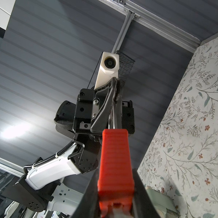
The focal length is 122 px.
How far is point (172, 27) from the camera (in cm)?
61.8
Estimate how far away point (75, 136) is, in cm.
27.6
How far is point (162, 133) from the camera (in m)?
0.587
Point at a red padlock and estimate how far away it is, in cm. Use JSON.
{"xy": [115, 150], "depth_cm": 8.3}
